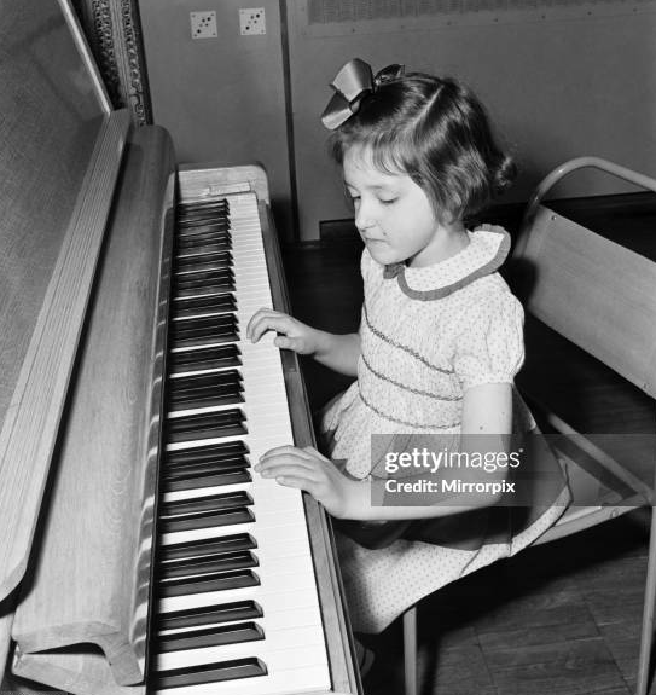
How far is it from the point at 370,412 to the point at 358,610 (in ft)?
1.11

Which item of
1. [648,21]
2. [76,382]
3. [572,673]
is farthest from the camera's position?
[648,21]

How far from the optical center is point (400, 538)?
5.29ft

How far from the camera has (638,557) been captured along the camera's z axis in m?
2.41

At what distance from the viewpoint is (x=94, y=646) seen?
2.83 feet

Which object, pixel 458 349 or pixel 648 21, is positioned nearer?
pixel 458 349

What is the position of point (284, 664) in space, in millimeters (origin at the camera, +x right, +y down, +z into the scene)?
(-45, 330, 985)

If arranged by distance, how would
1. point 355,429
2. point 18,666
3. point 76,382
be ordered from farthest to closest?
1. point 355,429
2. point 76,382
3. point 18,666

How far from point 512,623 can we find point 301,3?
8.96ft

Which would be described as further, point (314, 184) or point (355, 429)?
point (314, 184)

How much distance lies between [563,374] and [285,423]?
2.11 meters

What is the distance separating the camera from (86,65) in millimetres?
1937

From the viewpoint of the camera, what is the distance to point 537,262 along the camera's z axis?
193 centimetres

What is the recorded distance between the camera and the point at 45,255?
4.19 ft

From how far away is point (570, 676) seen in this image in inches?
81.5

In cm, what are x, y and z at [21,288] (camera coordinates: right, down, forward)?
(-37, -7, 115)

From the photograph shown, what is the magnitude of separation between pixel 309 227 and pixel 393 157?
302 centimetres

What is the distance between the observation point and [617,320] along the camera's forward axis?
5.60 ft

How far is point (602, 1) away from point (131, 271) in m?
3.32

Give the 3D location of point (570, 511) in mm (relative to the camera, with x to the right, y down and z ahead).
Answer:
(437, 296, 1703)

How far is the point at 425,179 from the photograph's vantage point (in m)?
1.40

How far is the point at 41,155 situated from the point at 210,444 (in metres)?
0.51

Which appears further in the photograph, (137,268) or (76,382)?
(137,268)
